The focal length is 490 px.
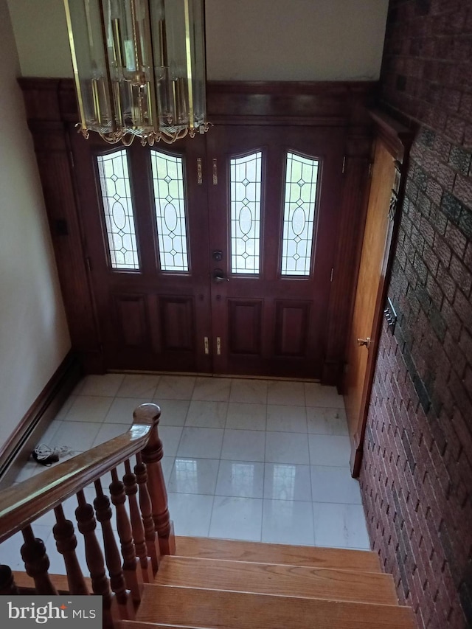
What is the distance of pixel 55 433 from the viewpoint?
3438 mm

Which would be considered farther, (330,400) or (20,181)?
(330,400)

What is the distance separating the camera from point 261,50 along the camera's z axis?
294 cm

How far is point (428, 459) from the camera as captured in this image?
179cm

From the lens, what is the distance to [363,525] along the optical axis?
2.79 metres

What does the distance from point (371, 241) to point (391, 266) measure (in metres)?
0.61

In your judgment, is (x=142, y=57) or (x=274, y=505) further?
(x=274, y=505)

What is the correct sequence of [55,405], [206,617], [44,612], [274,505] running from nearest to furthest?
[44,612] < [206,617] < [274,505] < [55,405]

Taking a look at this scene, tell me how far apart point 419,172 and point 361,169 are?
1179mm

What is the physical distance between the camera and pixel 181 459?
3219 millimetres

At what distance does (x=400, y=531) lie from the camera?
2096mm

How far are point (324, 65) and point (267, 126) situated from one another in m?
0.48

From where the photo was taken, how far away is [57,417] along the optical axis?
357 cm

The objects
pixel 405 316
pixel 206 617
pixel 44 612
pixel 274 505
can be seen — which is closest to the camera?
pixel 44 612

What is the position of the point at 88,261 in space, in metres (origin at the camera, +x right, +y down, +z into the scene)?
(-1.09, -0.39, 3.64)

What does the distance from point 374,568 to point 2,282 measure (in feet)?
8.52

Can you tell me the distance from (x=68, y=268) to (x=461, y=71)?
288cm

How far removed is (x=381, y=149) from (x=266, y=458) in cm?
203

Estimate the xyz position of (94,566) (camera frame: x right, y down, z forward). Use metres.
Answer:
(-0.42, 0.76, 1.47)

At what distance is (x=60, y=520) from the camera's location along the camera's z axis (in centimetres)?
132

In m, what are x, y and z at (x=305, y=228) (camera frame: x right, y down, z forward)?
(0.49, -0.60, 3.43)

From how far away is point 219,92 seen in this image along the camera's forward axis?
9.96ft

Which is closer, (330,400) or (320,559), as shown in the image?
(320,559)
